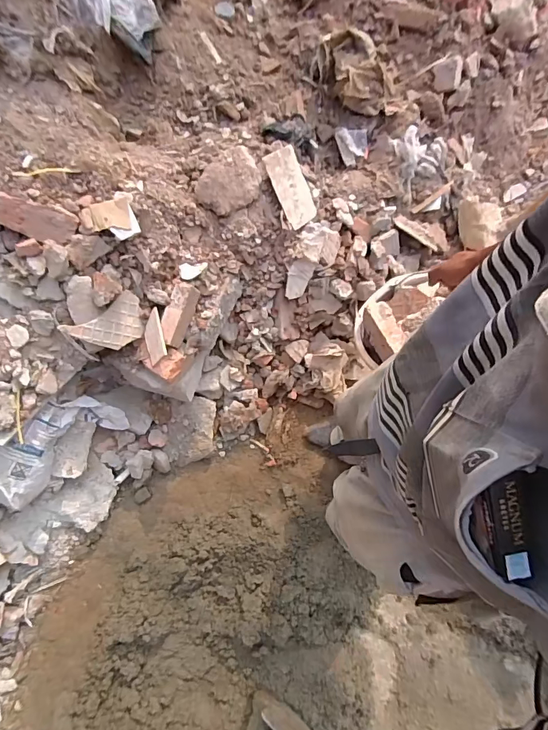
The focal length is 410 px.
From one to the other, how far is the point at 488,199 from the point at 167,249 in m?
1.075

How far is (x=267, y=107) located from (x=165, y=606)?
4.904 ft

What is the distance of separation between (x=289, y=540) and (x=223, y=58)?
4.610 feet

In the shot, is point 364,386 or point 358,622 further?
point 358,622

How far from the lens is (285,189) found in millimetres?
1111

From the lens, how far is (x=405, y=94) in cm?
133.3

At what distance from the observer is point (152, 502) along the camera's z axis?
1.241m

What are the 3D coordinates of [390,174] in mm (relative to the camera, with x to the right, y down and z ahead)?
(340, -564, 1287)

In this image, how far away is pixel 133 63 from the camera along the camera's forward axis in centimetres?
106.0

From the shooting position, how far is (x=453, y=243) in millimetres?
1375

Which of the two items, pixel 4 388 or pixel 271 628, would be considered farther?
pixel 271 628

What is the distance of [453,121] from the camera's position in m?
1.394

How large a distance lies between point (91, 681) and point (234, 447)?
0.773m

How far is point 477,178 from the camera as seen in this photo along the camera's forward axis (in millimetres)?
1415

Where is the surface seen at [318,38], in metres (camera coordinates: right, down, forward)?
(0.124, -0.957, 1.278)

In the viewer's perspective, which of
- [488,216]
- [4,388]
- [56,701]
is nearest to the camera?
[4,388]

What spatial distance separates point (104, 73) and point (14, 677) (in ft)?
5.449

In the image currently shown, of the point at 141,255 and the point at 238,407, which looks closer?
the point at 141,255

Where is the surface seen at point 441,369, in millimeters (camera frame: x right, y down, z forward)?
(148, 5, 378)

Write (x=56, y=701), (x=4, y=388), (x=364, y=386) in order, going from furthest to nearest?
(x=56, y=701), (x=4, y=388), (x=364, y=386)

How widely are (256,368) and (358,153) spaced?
749mm

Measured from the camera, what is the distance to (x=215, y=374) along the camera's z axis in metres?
1.218

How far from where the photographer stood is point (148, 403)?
119.7cm
